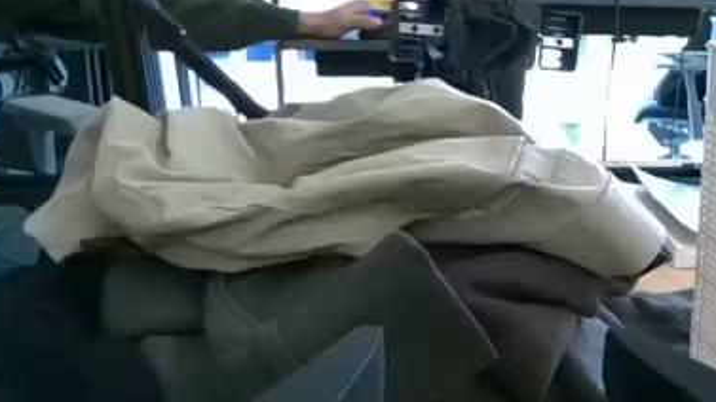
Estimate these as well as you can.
Can you tell me if the black fabric at (x=14, y=397) is right or left of the beige garment at (x=236, y=196) in this shot?
Answer: left
To drag the black fabric at (x=14, y=397) across to the beige garment at (x=236, y=196), does it go up or down in the image?
Answer: up
Is it true that advancing the gripper 30 centimeters would make its fingertips overshoot the beige garment at (x=236, y=196)? Answer yes or no.
Answer: yes
